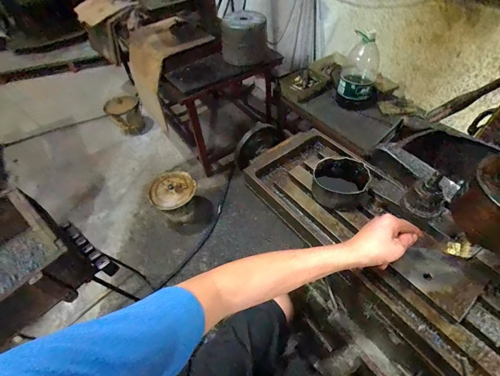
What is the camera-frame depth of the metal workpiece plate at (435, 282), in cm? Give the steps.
Edge pixels: (410, 247), (474, 301)
Real span parallel to the image plane ≈ 13.7 cm
Span in the image = √((474 - 410)² + (301 - 247)²) = 84 px
Focal length ≈ 260 px
Depth = focal length × real span / span in the image = 260 × 13.7 / 84 = 42.4 cm
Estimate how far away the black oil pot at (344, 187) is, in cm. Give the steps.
Edge pixels: (312, 180), (370, 180)
Real span parallel to the image plane ≈ 12.2 cm
Span in the image = 370 - 312 = 58 px
Depth = focal length × real span / span in the image = 260 × 12.2 / 58 = 54.7 cm
